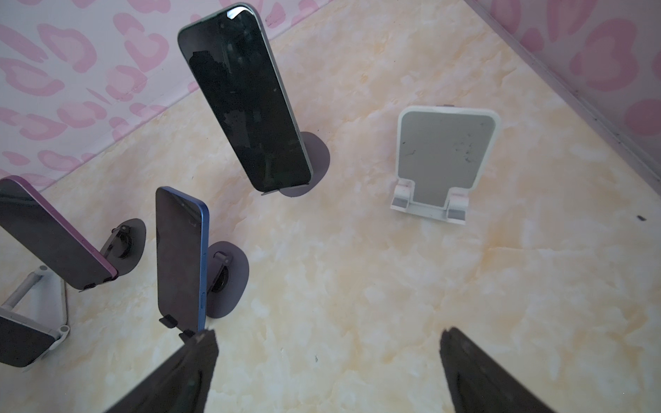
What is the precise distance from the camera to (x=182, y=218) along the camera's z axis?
22.3 centimetres

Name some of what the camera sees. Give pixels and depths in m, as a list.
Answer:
- tilted phone (181,259): 0.234 m
- white stand (445,161): 0.189 m

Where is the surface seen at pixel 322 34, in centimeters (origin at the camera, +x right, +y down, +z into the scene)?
(-1.2, -25.1, 36.8)

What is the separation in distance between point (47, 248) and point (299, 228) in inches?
12.30

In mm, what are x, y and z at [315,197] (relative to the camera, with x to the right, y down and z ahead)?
(-19, -10, 285)

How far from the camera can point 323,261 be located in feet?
0.85

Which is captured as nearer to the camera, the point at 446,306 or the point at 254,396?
the point at 446,306

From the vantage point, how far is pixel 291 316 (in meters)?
0.25

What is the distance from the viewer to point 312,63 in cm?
35.6

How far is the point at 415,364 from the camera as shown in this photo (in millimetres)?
206

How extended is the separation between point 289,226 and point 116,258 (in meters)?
0.29

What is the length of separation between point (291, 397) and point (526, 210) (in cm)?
27.6

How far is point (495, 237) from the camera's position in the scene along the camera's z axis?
21.7 cm

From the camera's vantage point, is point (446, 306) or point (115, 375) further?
point (115, 375)

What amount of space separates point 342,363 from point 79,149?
2.085 ft

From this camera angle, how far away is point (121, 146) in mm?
444

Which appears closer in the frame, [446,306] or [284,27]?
[446,306]

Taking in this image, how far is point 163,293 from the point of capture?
260mm
